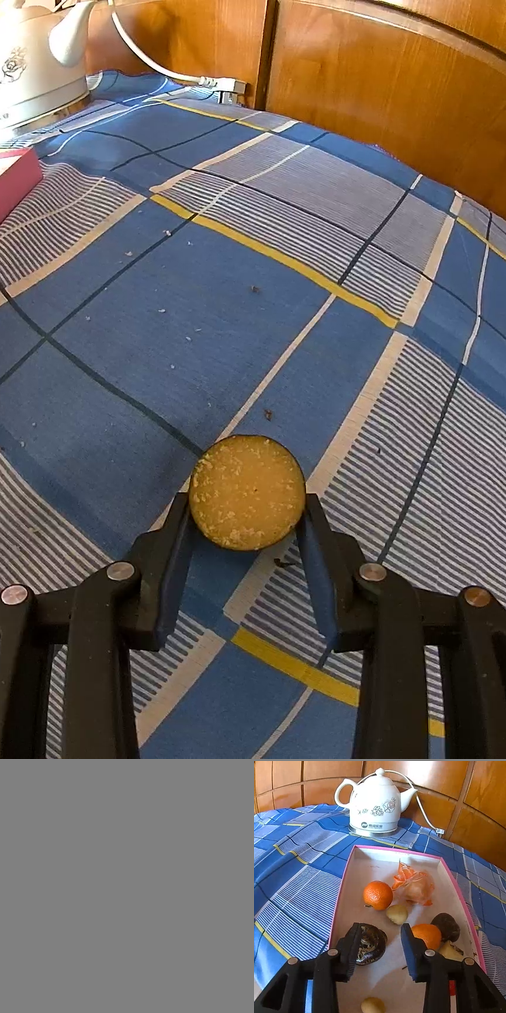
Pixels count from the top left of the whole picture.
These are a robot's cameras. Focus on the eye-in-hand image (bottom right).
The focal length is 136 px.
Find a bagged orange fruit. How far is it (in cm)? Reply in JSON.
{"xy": [414, 887], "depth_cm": 17.5}
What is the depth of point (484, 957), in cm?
14.3
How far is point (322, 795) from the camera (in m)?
0.50
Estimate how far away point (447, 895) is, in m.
0.22
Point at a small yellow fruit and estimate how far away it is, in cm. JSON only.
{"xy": [372, 1006], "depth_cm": 9.1}
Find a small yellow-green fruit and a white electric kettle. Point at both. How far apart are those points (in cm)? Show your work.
Small yellow-green fruit: pixel (397, 914), depth ≈ 17.1 cm
White electric kettle: pixel (376, 805), depth ≈ 28.6 cm
Difference in the image plane ≈ 24.2 cm
Depth difference = 28.6 - 17.1 = 11.5 cm
Total distance = √(difference in the image plane² + depth difference²) = √(24.2² + 11.5²) = 26.8 cm
